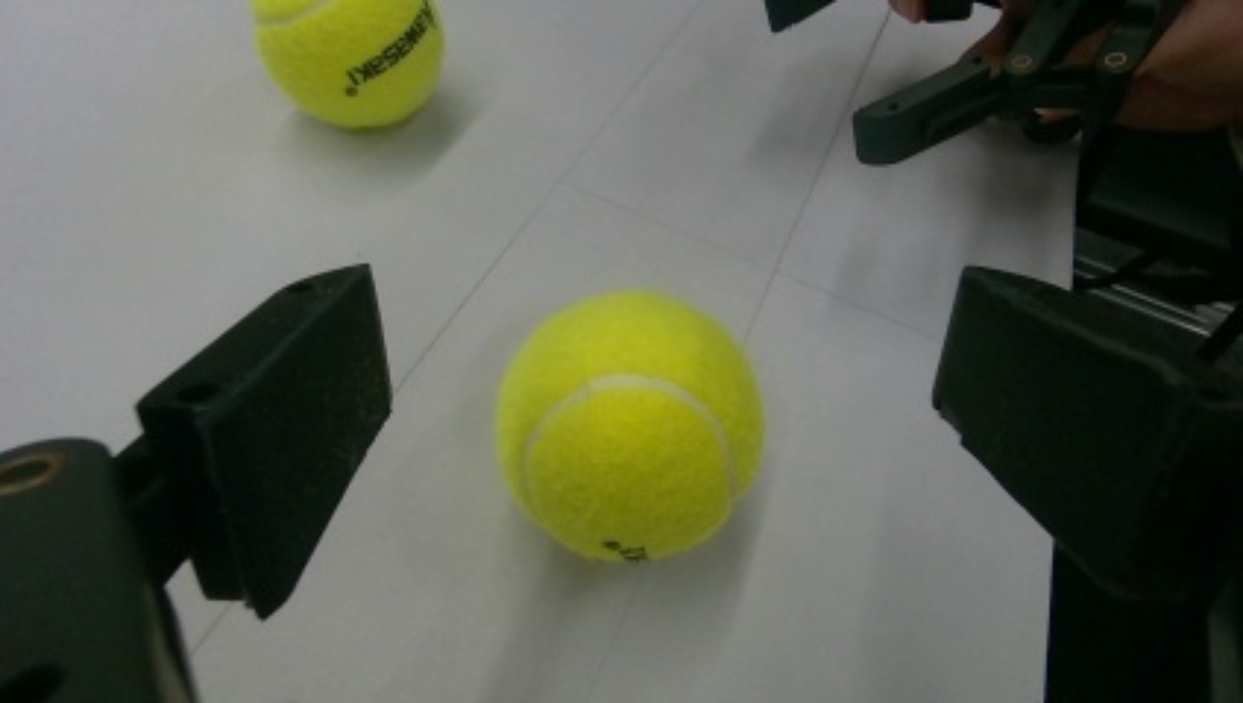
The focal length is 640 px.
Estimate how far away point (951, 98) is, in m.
0.197
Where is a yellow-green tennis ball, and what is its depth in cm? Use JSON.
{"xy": [350, 51], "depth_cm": 21.5}
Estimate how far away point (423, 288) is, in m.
0.219
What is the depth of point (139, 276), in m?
0.209
